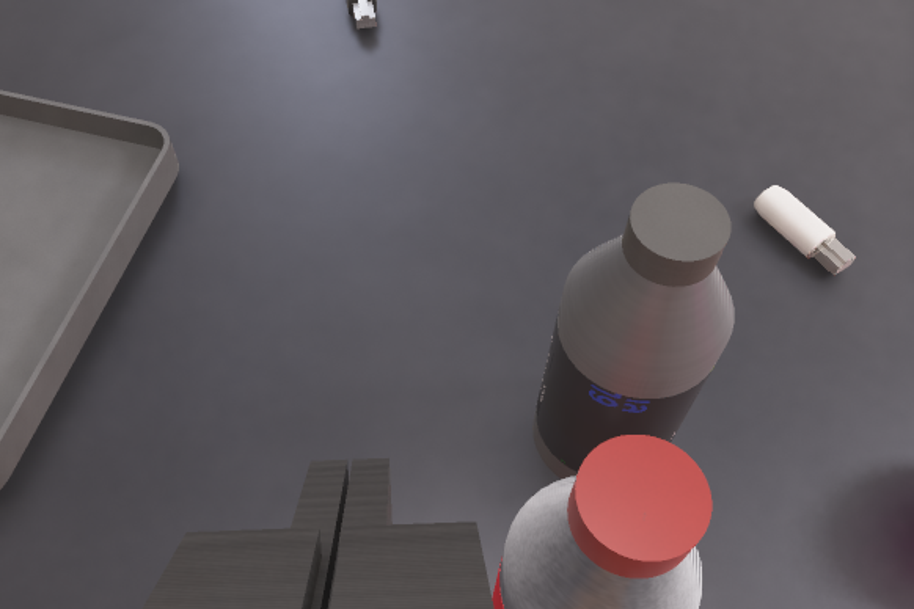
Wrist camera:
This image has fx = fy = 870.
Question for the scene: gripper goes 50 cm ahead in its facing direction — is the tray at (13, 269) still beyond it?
No.
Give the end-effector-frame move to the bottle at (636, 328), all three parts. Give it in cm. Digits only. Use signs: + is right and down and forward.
(8.3, -0.1, 14.2)
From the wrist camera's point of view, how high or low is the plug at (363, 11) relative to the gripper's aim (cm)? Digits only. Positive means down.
-13.8
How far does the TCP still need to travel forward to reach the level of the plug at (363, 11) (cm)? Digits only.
41.8
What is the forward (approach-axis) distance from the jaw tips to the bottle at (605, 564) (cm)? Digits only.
4.7
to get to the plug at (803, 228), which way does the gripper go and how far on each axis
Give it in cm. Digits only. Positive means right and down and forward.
(20.5, -2.1, 29.8)
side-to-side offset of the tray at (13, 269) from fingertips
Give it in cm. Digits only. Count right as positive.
-18.7
